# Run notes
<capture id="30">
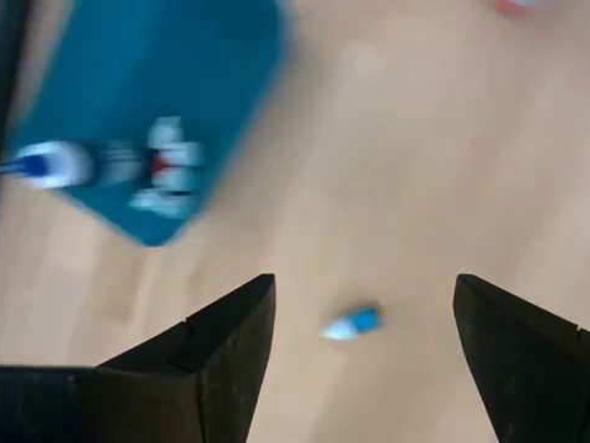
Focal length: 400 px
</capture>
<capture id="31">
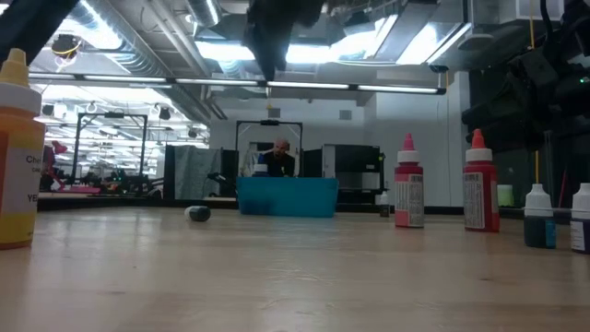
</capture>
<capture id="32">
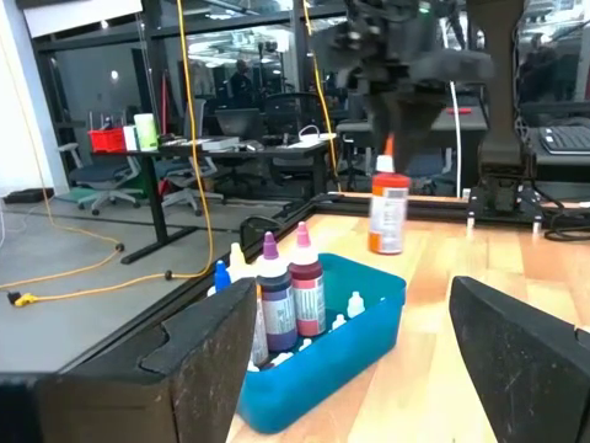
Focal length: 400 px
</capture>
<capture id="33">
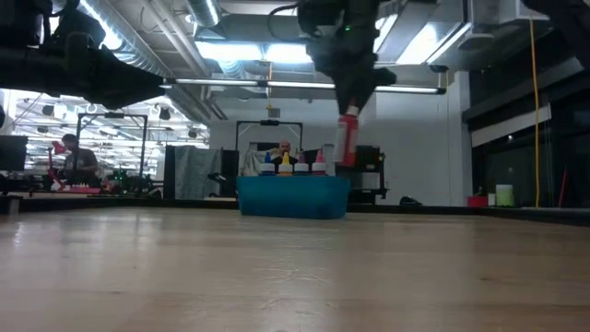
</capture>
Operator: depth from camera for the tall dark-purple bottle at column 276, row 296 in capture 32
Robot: About 13.0 inches.
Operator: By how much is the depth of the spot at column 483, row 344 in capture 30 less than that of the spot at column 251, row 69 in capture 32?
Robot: 145.1 inches.
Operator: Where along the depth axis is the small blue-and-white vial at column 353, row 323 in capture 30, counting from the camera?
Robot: About 12.3 inches.
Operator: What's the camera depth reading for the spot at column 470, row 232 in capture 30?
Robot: About 12.0 inches.
